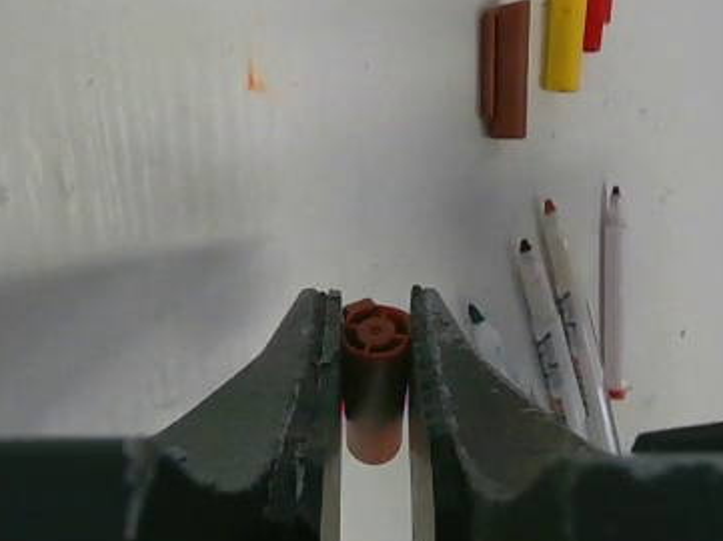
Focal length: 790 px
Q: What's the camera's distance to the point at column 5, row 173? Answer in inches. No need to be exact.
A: 5 in.
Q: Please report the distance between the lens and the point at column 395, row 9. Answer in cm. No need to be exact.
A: 20 cm.
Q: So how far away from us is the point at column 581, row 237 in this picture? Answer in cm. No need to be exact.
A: 29 cm.
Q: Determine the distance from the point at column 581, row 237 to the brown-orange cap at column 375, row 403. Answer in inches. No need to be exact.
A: 7 in.
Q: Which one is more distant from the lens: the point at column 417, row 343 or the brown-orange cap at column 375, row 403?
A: The brown-orange cap at column 375, row 403.
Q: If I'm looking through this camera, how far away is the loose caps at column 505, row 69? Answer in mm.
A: 226 mm.
